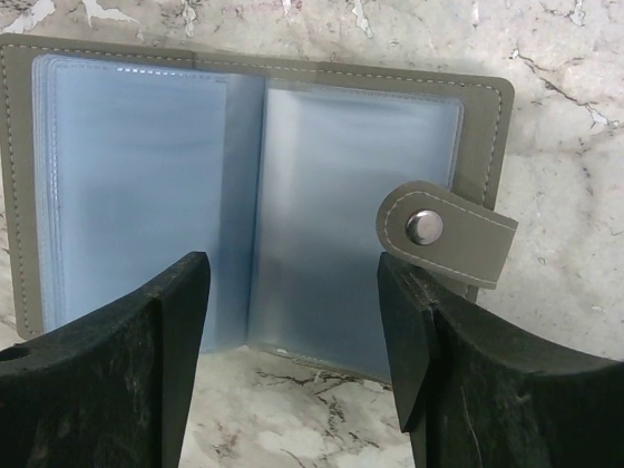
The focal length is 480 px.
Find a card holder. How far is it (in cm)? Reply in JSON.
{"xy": [179, 150], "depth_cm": 14.7}
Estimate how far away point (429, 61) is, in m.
0.152
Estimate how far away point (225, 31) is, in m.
0.159
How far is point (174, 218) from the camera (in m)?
0.152
